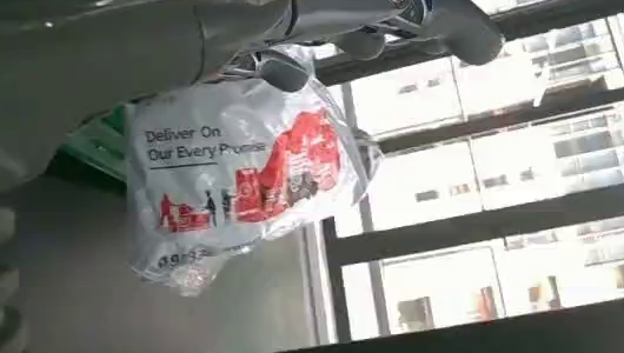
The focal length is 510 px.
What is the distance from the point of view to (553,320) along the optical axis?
1.012 feet

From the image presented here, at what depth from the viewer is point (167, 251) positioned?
0.881ft

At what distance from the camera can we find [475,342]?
12.80 inches

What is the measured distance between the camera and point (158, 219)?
0.873ft

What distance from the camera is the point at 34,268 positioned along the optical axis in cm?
29.3

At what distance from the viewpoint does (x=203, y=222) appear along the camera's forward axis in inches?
10.79
